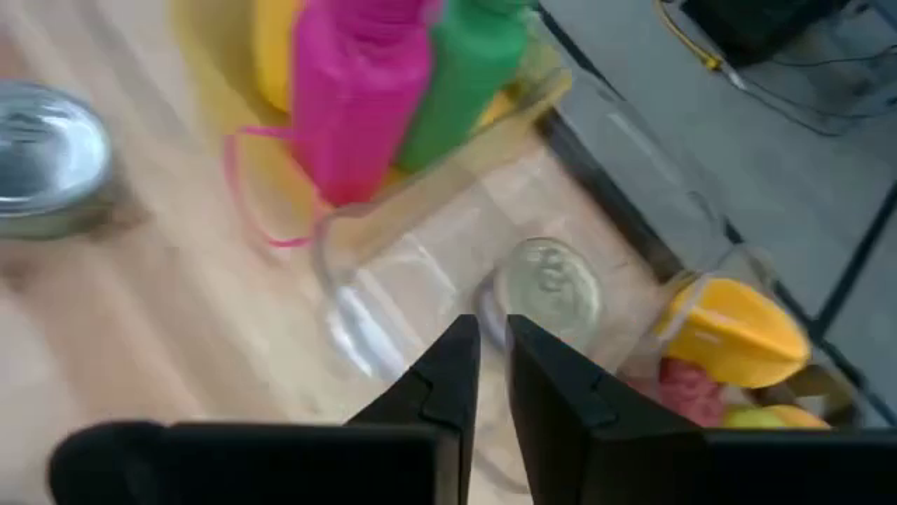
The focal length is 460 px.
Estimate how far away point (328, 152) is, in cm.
24.7
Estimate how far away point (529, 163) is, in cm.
42.3
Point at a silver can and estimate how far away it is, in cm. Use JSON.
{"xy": [53, 139], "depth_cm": 25.7}
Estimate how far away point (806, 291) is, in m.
1.853
